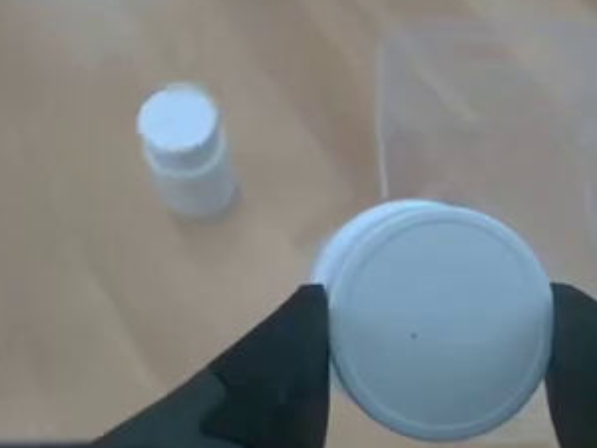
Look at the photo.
How wide is the white pill bottle near 440,319 from the gripper's point of view?
(A) 6.0 centimeters (B) 3.4 centimeters
(B)

What's the z-distance of the white pill bottle near 440,319 from the camera?
(A) 17.9 centimeters (B) 9.5 centimeters (C) 33.7 centimeters
(B)

